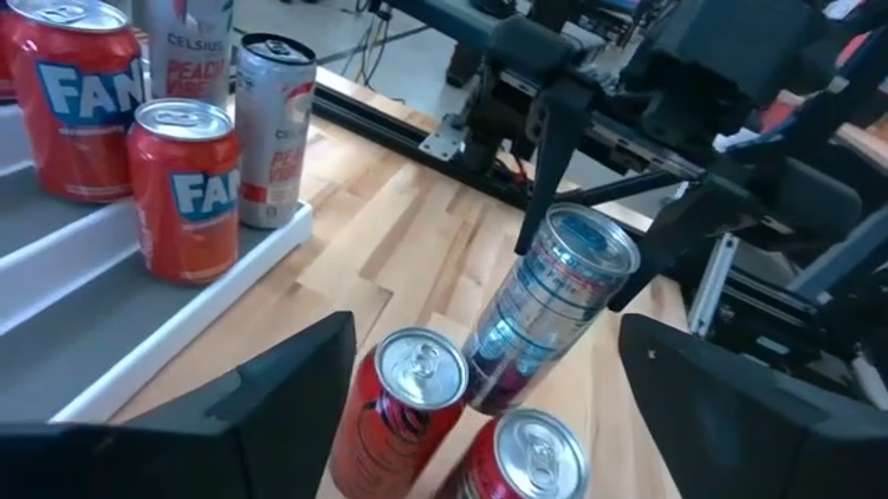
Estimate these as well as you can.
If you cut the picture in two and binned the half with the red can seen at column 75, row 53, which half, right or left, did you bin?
left
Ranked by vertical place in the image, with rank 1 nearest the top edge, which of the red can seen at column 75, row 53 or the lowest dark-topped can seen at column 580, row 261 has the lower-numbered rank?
the red can
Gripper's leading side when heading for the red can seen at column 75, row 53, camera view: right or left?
left
